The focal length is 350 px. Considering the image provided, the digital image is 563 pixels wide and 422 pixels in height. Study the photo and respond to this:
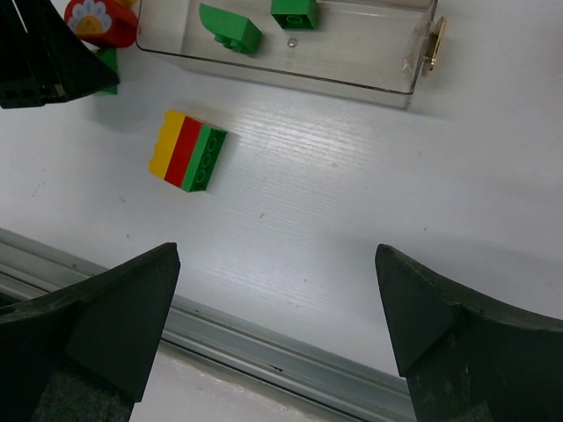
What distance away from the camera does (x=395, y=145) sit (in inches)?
11.35

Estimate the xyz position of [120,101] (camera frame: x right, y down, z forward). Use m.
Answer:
(-0.180, -0.114, 0.364)

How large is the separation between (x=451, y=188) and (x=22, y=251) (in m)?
0.50

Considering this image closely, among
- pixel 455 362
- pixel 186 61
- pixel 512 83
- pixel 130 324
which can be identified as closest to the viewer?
pixel 455 362

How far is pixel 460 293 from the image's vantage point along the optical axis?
0.299 ft

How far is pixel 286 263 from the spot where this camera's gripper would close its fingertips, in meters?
0.18

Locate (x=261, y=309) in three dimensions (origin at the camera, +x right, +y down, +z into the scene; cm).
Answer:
(-2.7, 9.9, 33.9)

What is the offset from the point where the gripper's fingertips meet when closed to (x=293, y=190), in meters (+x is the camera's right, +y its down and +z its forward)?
(0.010, -0.036, 0.169)

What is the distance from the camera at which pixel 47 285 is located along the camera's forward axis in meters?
0.42

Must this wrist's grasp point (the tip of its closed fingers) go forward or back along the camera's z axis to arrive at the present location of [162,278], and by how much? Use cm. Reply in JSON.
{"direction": "back", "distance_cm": 1.8}

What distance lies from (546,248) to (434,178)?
9.9 centimetres

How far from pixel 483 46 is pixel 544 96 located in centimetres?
5.9

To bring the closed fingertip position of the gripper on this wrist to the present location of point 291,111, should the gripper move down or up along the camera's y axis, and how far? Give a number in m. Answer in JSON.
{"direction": "up", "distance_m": 0.107}

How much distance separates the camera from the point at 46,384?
0.231ft

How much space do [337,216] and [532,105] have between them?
0.565 ft

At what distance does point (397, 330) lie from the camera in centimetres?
12.0

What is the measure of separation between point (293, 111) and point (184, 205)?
146 millimetres

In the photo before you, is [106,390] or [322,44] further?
[322,44]

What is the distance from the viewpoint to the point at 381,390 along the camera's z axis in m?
0.32

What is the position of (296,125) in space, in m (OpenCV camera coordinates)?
(0.007, -0.075, 0.311)

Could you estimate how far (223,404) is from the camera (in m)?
0.36

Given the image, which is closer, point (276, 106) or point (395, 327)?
point (395, 327)

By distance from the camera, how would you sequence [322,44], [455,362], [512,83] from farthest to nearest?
[322,44]
[512,83]
[455,362]

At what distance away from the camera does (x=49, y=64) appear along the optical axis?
0.28 metres

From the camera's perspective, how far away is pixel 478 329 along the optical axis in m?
0.07

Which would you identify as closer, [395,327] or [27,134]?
[395,327]

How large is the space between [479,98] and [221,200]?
241 millimetres
